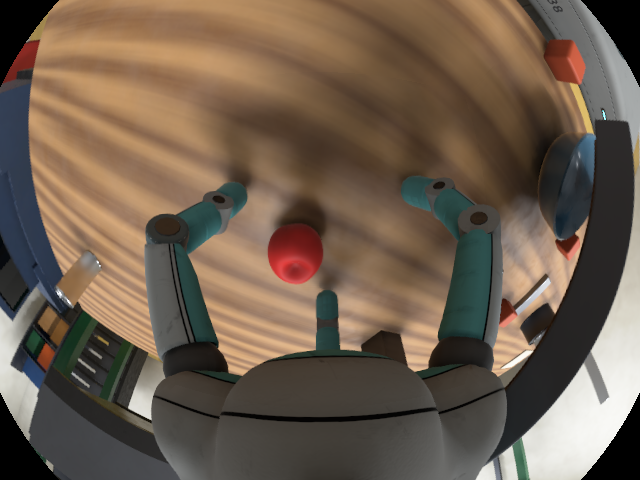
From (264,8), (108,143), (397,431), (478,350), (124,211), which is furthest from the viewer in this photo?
(124,211)

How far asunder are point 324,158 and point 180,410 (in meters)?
0.154

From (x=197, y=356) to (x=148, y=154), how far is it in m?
0.178

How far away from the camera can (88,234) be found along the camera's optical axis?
0.181 m

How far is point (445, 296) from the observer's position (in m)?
0.235

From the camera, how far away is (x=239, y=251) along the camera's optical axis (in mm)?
193

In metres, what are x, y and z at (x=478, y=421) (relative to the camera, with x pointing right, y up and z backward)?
(0.037, -0.042, -0.026)

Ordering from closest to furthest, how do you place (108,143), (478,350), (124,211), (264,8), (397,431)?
(397,431), (478,350), (264,8), (108,143), (124,211)

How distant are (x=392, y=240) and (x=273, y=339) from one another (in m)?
0.224

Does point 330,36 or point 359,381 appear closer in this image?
point 359,381

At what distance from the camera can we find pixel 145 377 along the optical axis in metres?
2.522

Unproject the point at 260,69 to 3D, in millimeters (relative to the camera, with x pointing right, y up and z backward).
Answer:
(-39, 113, -106)

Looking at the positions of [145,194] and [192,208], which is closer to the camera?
[192,208]

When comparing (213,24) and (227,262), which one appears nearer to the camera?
(213,24)

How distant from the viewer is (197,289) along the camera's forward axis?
0.071 m

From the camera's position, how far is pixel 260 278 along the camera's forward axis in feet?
0.699

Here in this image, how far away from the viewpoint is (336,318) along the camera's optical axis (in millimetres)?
189

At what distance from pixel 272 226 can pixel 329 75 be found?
12.5cm

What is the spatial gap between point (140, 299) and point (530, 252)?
600mm

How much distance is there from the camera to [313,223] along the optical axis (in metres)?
0.175

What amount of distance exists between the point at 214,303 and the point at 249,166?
0.185 meters

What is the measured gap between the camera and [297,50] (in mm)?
99

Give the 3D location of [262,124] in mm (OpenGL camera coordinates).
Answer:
(-40, 80, -129)
